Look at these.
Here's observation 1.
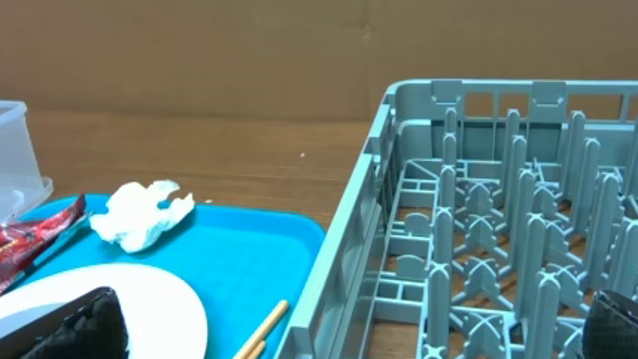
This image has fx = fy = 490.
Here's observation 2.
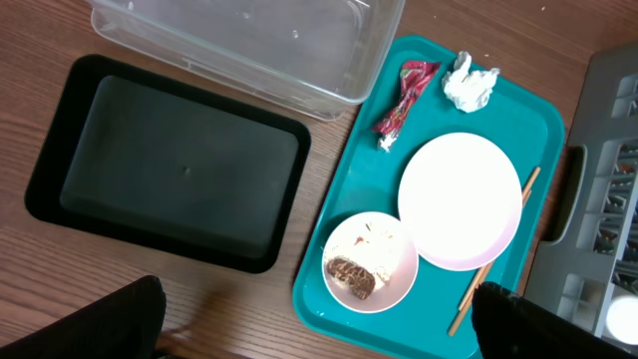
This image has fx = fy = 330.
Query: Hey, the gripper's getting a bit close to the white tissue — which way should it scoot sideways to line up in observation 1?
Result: Left
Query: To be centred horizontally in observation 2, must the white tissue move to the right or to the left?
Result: Left
